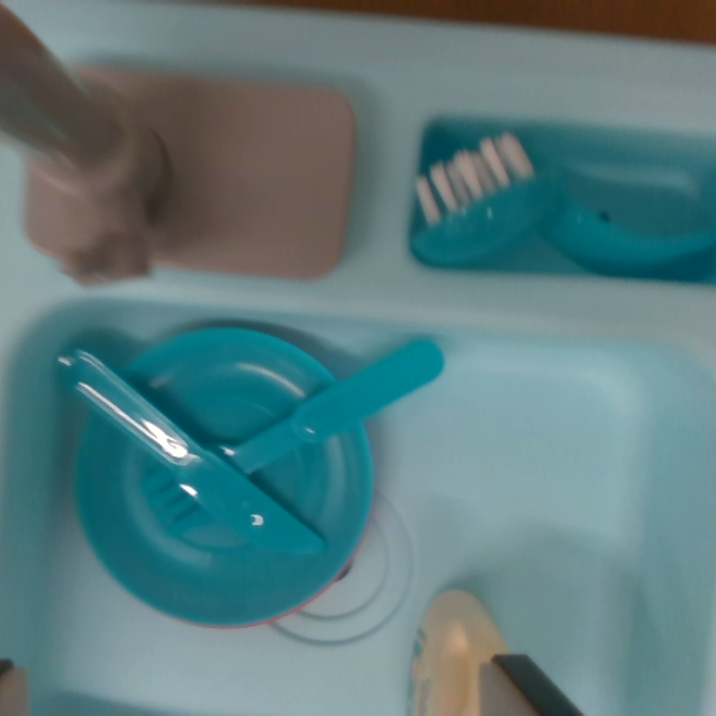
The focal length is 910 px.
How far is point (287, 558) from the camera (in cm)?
30.3
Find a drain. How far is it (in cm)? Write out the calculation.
Location: (370, 589)
Opposite edges: (315, 642), (405, 528)
Span in pixels = √((405 - 315)² + (642 - 528)²) = 145 px
Physical span ≈ 5.0 cm
Depth = focal length · physical span / span in pixels = 910 · 5.0 / 145 = 31.4 cm
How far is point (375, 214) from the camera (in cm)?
24.4
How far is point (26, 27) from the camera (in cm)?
13.6
